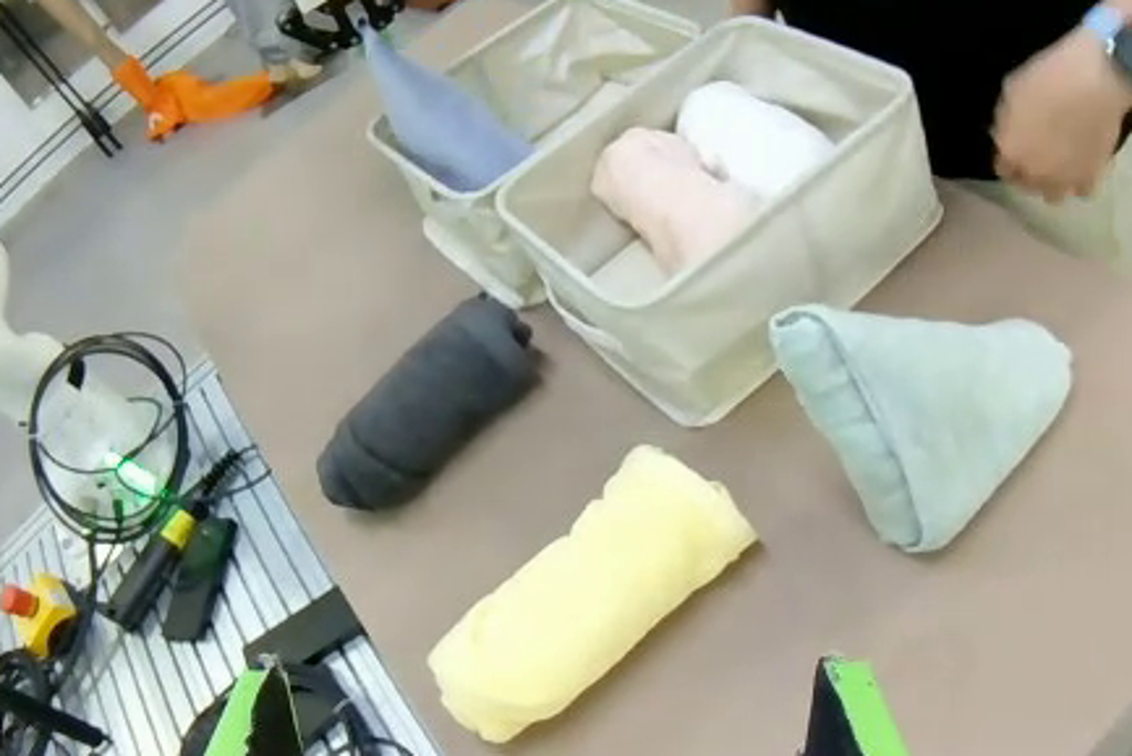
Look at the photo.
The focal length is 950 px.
With pixel x increasing to the right, is the pale teal cone at (924,414)'s x-coordinate minus the image centre's x positive or negative?
Answer: positive
Which way would you flick the pale teal cone at (924,414), right or left from the camera's view, to widen its gap to the white roll at (751,137)?
Answer: right
If the rule is 'grab the dark grey roll at (427,404) unless it is farther from the camera than the pale teal cone at (924,414)', should the dark grey roll at (427,404) be grabbed?
Answer: no
If a point cloud filter discards everything nearer than a cutoff distance, which of the dark grey roll at (427,404) or the pale teal cone at (924,414) could survive while the other is cut?
Answer: the dark grey roll
